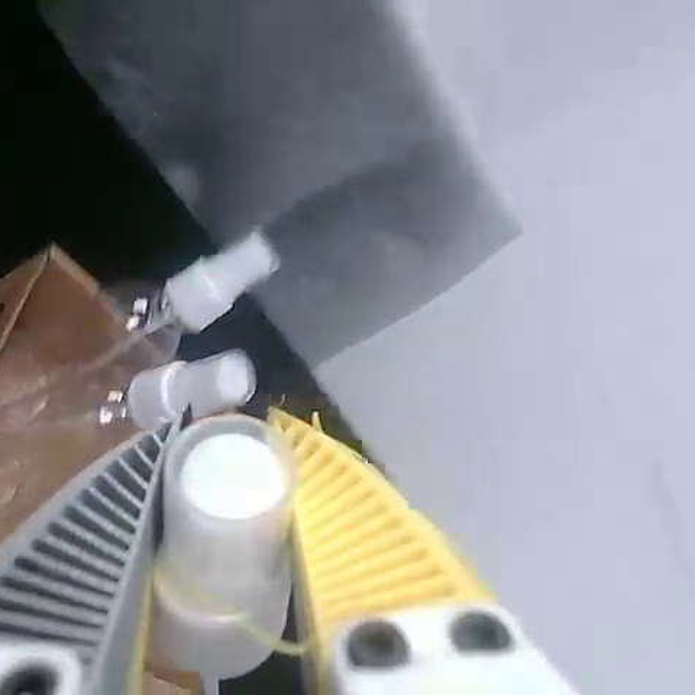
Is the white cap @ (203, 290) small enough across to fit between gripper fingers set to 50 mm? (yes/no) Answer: Yes
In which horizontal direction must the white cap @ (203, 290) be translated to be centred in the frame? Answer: Right
